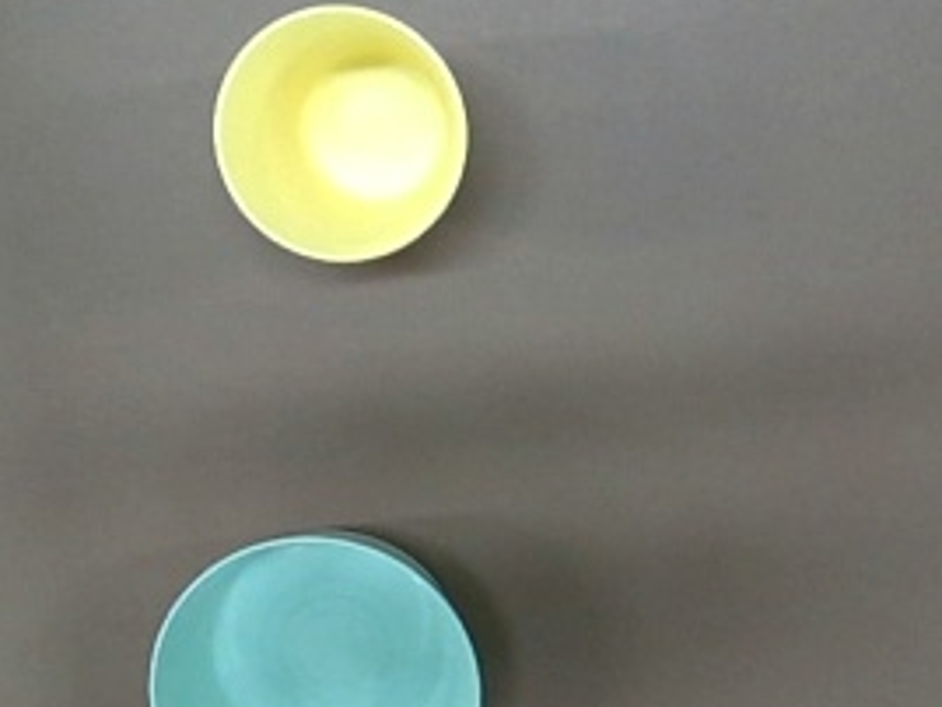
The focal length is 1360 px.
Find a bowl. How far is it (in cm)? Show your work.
Location: (309, 663)
Edge pixels: (152, 689), (478, 689)
Size in pixels = 478 − 152 = 326 px
True size ≈ 11.8 cm
Depth = focal length × true size / size in pixels = 1360 × 11.8 / 326 = 49.2 cm
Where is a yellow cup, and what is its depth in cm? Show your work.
Location: (341, 131)
Edge pixels: (249, 41), (430, 221)
Size in pixels = √((430 − 249)² + (221 − 41)²) = 255 px
True size ≈ 8.2 cm
Depth = focal length × true size / size in pixels = 1360 × 8.2 / 255 = 43.7 cm
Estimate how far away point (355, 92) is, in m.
0.468
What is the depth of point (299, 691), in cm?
52.1
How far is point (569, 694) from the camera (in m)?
0.537
